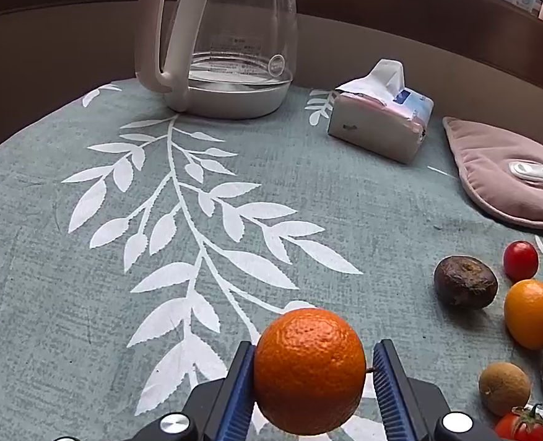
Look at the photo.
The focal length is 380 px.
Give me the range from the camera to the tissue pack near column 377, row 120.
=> Its depth is about 0.355 m.
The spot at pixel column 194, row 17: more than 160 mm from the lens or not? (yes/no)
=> Yes
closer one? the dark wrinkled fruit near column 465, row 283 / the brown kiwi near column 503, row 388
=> The brown kiwi is nearer the lens.
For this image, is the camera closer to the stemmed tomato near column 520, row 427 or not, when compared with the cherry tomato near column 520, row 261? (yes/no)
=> Yes
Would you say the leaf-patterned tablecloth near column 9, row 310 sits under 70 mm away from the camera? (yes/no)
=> No
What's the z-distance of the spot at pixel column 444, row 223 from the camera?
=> About 0.272 m from the camera.
